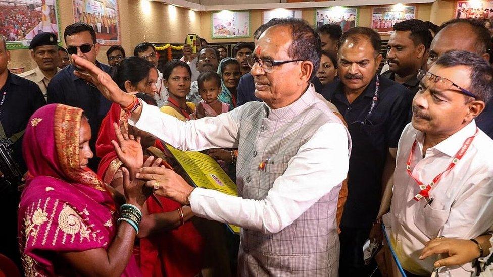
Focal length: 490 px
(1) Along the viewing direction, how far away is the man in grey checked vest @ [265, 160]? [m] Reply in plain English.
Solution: The z-distance from the camera to the man in grey checked vest @ [265, 160] is 1.629 m.
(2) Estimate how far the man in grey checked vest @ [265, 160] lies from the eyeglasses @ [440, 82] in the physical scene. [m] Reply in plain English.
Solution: A straight line from the eyeglasses @ [440, 82] to the man in grey checked vest @ [265, 160] would be 0.623 m long.
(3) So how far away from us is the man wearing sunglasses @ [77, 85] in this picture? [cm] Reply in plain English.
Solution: The distance from the camera to the man wearing sunglasses @ [77, 85] is 273.9 cm.
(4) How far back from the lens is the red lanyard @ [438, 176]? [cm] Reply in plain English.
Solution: The z-distance from the camera to the red lanyard @ [438, 176] is 162.4 cm.
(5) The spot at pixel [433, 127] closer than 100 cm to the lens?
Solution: no
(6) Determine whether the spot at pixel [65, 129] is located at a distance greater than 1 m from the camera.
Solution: yes
